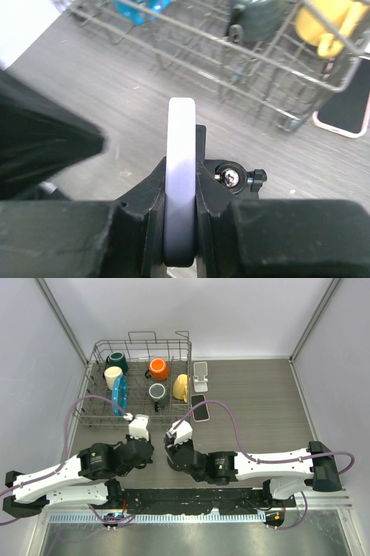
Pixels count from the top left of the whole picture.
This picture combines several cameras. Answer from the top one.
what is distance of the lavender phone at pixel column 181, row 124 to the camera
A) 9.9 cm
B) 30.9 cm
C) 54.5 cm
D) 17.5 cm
A
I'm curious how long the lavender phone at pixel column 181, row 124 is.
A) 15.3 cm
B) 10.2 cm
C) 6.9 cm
C
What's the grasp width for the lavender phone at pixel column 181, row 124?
1.2 cm
